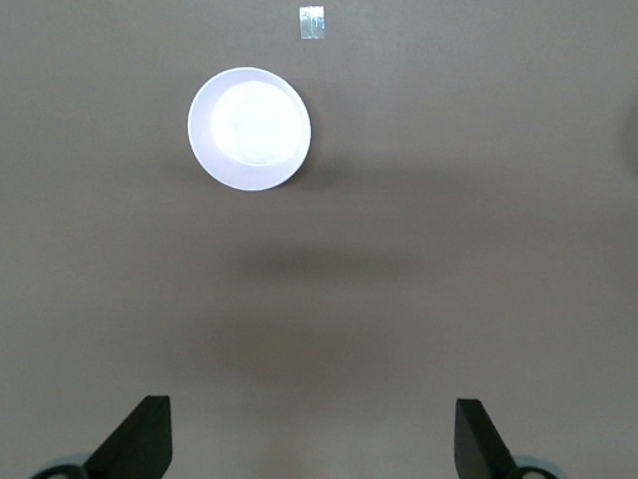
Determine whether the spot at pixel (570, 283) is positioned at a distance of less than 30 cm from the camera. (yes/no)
No

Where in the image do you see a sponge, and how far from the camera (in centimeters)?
This photo doesn't show any sponge.

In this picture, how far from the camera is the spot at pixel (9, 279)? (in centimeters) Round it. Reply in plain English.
Its depth is about 59 cm.

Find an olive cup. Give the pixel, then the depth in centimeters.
The camera can't see the olive cup from here.

